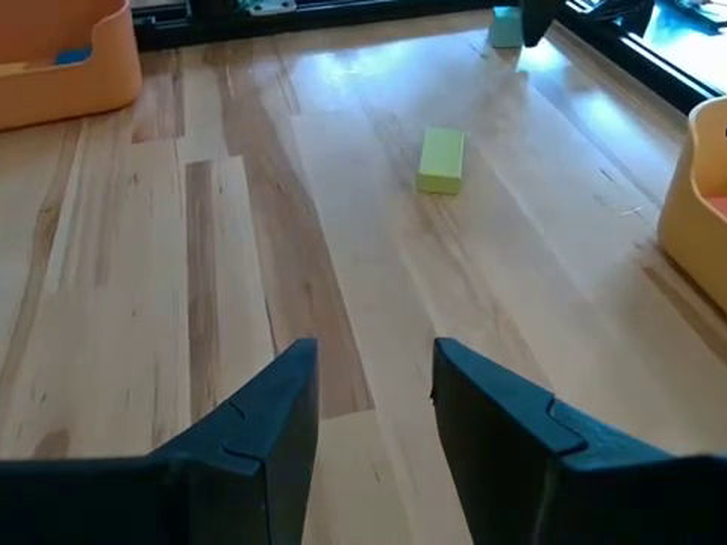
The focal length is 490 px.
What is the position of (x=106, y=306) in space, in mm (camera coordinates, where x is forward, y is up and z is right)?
(275, -20, -149)

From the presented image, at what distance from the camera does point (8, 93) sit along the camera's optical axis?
1.221 feet

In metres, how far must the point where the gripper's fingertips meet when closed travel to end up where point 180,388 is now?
0.17

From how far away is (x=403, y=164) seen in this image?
0.37m

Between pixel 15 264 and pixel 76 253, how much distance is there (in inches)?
1.47

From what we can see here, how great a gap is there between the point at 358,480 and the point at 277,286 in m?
0.12

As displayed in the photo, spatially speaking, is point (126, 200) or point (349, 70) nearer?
point (126, 200)

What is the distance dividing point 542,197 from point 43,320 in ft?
1.06

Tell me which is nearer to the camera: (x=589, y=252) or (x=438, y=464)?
(x=438, y=464)

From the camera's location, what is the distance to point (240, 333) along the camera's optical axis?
264 millimetres

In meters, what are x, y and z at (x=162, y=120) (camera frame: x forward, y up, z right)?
(0.410, 0.130, -0.172)

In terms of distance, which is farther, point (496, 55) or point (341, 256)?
point (496, 55)

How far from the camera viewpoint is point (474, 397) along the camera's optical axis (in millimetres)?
81

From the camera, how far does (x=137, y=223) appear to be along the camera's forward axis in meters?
0.32

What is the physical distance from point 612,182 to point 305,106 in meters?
0.25

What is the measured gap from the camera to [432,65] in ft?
1.57

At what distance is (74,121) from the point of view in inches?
16.11

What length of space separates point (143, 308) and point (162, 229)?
6.7cm

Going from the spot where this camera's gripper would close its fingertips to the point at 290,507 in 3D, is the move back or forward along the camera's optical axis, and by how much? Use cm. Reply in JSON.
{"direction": "back", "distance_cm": 3.6}

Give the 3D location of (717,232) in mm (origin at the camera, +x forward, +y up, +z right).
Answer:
(264, 21, 182)

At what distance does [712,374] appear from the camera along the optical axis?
9.96 inches

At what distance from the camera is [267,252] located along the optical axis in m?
0.31

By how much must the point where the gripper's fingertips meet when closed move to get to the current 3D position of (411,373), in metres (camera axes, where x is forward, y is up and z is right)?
(0.141, -0.032, 0.020)

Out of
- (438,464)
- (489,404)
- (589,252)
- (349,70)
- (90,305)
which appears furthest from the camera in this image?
(349,70)

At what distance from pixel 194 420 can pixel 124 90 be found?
31.7cm

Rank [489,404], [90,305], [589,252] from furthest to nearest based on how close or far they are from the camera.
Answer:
[589,252], [90,305], [489,404]

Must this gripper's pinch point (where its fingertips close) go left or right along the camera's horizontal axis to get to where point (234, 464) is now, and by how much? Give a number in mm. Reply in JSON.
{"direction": "left", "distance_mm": 19}
